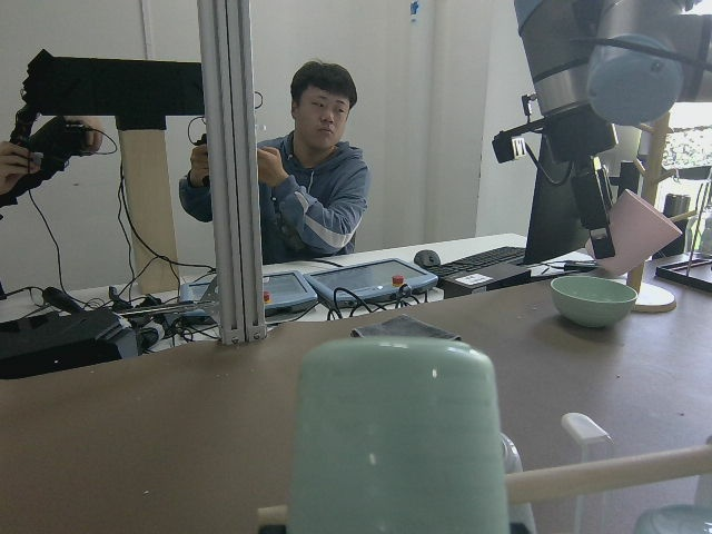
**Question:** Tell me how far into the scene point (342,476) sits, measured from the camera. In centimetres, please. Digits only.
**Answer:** 10.6

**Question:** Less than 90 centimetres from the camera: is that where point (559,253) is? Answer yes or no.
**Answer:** No

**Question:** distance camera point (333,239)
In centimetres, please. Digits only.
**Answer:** 147.4

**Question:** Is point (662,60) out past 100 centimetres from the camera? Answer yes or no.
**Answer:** No

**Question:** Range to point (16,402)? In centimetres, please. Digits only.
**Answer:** 61.8

